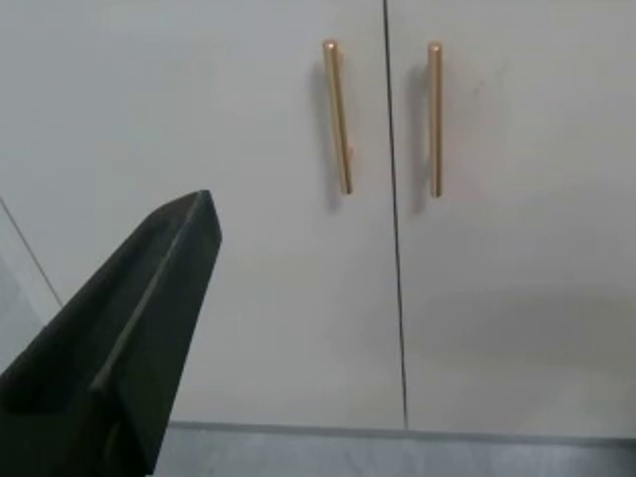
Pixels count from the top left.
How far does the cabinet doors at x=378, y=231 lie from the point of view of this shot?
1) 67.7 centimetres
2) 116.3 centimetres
1
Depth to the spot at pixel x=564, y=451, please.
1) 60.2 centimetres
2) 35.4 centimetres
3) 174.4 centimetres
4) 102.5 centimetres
4
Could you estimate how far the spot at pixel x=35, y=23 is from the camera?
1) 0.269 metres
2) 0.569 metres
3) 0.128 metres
2
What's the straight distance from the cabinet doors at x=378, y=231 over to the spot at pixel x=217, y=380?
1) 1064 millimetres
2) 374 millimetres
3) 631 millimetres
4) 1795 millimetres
2
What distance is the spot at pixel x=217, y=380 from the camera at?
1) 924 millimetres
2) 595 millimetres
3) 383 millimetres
1
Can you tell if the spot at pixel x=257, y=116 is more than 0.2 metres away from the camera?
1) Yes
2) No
1
